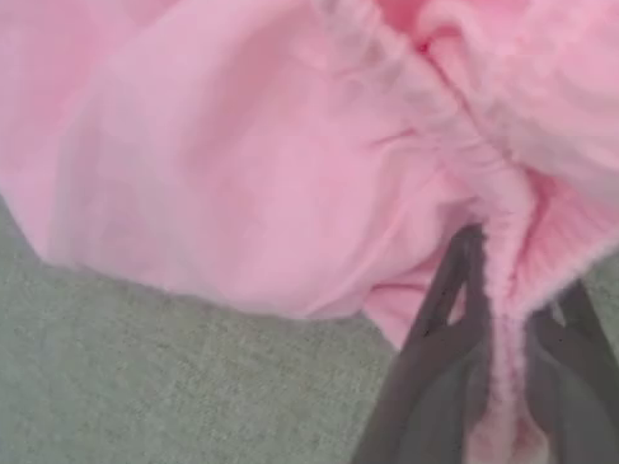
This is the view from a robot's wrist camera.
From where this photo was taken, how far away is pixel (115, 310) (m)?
0.172m
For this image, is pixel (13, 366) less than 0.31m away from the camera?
yes
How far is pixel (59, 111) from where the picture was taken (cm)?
15.8cm
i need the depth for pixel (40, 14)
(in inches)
6.4in
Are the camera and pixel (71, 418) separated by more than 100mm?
yes
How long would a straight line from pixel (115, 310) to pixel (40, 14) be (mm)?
72mm
